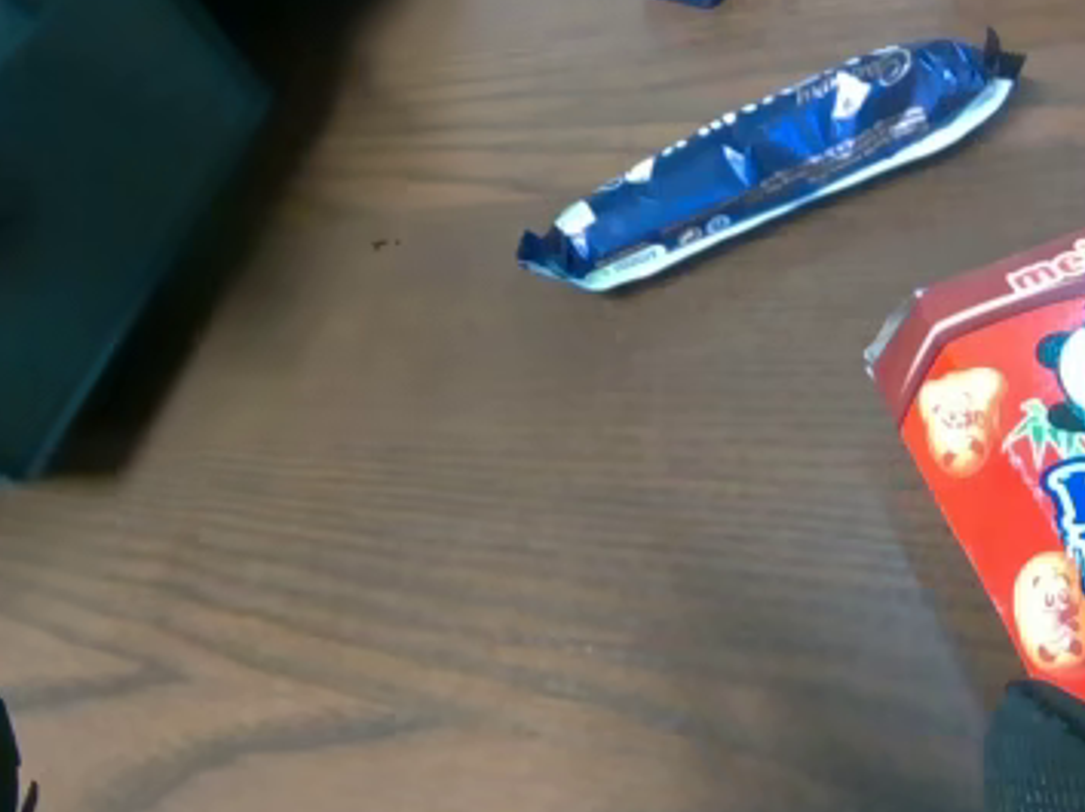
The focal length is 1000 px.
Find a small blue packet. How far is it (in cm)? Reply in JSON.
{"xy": [884, 111], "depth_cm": 27.4}
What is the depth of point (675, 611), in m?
0.233
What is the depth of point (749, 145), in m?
0.280
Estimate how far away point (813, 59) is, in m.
0.333
